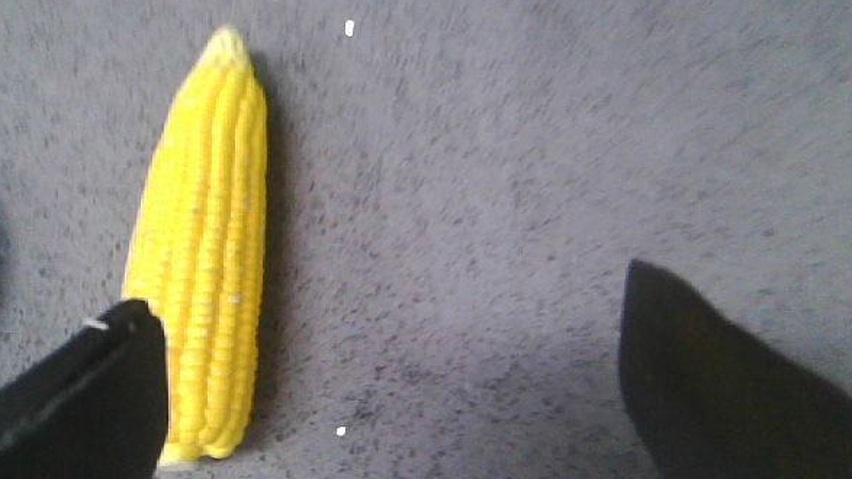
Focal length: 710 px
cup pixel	Cup not found.
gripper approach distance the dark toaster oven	Not in the image.
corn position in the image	(x=203, y=238)
